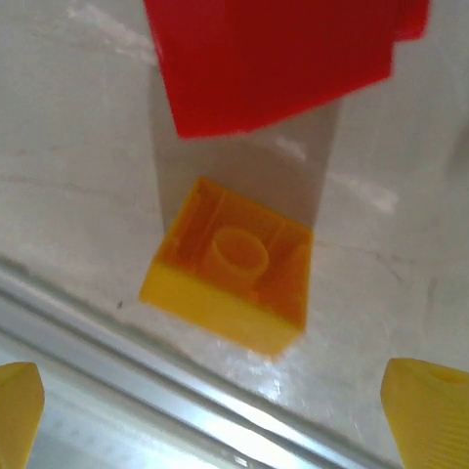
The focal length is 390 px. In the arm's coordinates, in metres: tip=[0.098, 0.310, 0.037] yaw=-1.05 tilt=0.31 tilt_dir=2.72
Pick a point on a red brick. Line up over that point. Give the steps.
Red brick: at (277, 59)
Going straight down, the gripper lands at: (234, 294)
Error right in the picture: about 0.010 m
Error up in the picture: about 0.073 m
Picture right, in the arm's axes = (cos(yaw), sin(yaw)) = (cos(-1.05), sin(-1.05)) = (0.498, -0.867)
Picture up, in the arm's axes = (-sin(yaw), cos(yaw)) = (0.867, 0.498)
Move = error right * picture right + error up * picture up = 0.010 * (0.498, -0.867) + 0.073 * (0.867, 0.498) = (0.068, 0.028) m
New position = tip + move = (0.098, 0.310) + (0.068, 0.028) = (0.166, 0.338) m
Length of the move = sqrt(0.068^2 + 0.028^2) = 0.074 m
Lined up before the move (within 0.02 m)? 0.074 >= 0.02, so no
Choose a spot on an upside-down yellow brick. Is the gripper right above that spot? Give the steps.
Upside-down yellow brick: at (229, 264)
Going straight down, the gripper lands at: (234, 294)
Error right in the picture: about 0.003 m
Error up in the picture: about 0.031 m
Picture right, in the arm's axes = (cos(yaw), sin(yaw)) = (cos(-1.05), sin(-1.05)) = (0.498, -0.867)
Picture up, in the arm's axes = (-sin(yaw), cos(yaw)) = (0.867, 0.498)
Move = error right * picture right + error up * picture up = 0.003 * (0.498, -0.867) + 0.031 * (0.867, 0.498) = (0.028, 0.013) m
New position = tip + move = (0.098, 0.310) + (0.028, 0.013) = (0.126, 0.323) m
Length of the move = sqrt(0.028^2 + 0.013^2) = 0.031 m
Lined up (within 0.02 m)? 0.031 >= 0.02, so no
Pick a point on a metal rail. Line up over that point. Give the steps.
Metal rail: at (92, 362)
Going straight down, the gripper lands at: (234, 294)
Error right in the picture: about -0.061 m
Error up in the picture: about -0.058 m
Picture right, in the arm's axes = (cos(yaw), sin(yaw)) = (cos(-1.05), sin(-1.05)) = (0.498, -0.867)
Picture up, in the arm's axes = (-sin(yaw), cos(yaw)) = (0.867, 0.498)
Move = error right * picture right + error up * picture up = -0.061 * (0.498, -0.867) + (-0.058) * (0.867, 0.498) = (-0.081, 0.024) m
New position = tip + move = (0.098, 0.310) + (-0.081, 0.024) = (0.017, 0.334) m
Length of the move = sqrt((-0.081)^2 + 0.024^2) = 0.084 m
Lined up before the move (within 0.02 m)? 0.084 >= 0.02, so no
